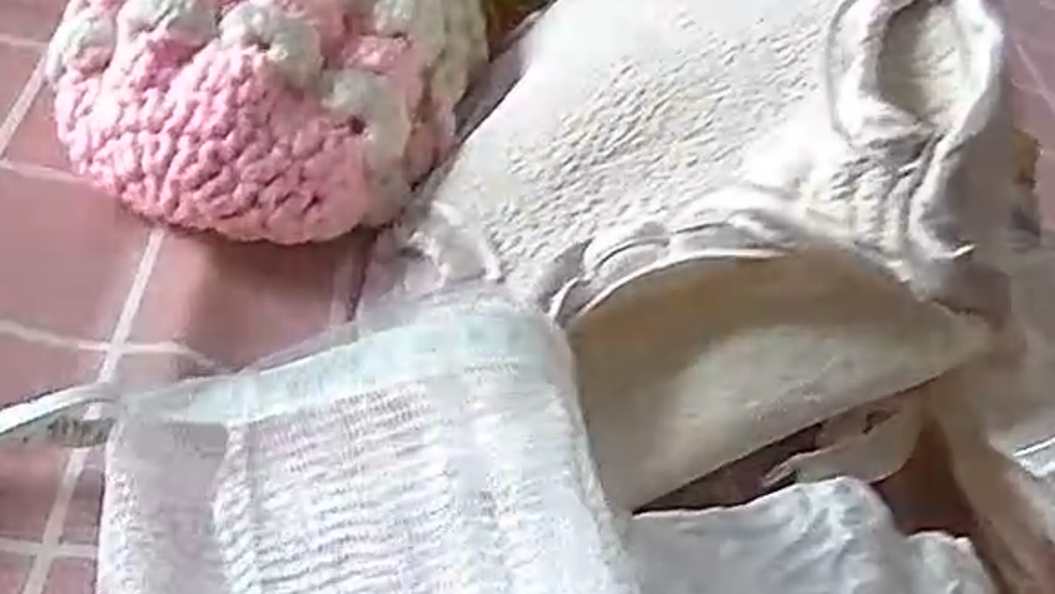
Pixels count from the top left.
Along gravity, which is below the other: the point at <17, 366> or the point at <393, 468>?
the point at <17, 366>
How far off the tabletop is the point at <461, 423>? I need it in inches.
1.6 inches
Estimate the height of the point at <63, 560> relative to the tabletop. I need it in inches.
0.0 inches
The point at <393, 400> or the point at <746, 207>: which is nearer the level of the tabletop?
the point at <393, 400>
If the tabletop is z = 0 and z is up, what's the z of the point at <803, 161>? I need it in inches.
2.7 inches
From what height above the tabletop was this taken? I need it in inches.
6.6 inches
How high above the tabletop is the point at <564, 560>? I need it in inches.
1.6 inches
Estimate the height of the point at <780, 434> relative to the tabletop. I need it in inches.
1.0 inches
